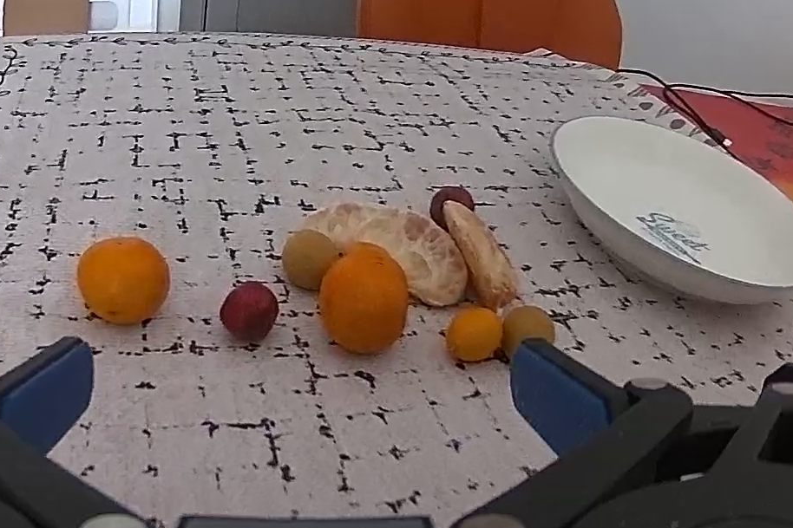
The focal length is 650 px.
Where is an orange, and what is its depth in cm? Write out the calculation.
Position in the image: (120, 275)
Edges: (76, 280), (169, 280)
Size in the image = 169 - 76 = 93 px
True size ≈ 3.8 cm
Depth = focal length · true size / size in the image = 650 · 3.8 / 93 = 26.6 cm
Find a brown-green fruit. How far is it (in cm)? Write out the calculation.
Position in the image: (308, 251)
Edges: (290, 283), (322, 233)
Size in the image = √((322 - 290)² + (283 - 233)²) = 59 px
True size ≈ 2.7 cm
Depth = focal length · true size / size in the image = 650 · 2.7 / 59 = 29.7 cm
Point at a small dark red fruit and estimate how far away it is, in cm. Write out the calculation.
Position in the image: (250, 306)
Edges: (234, 336), (265, 285)
Size in the image = √((265 - 234)² + (336 - 285)²) = 60 px
True size ≈ 2.4 cm
Depth = focal length · true size / size in the image = 650 · 2.4 / 60 = 26.0 cm
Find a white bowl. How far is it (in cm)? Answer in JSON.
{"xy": [665, 200], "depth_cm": 41.1}
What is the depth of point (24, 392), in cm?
10.5
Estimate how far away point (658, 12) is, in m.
1.179
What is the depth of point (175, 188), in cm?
34.6
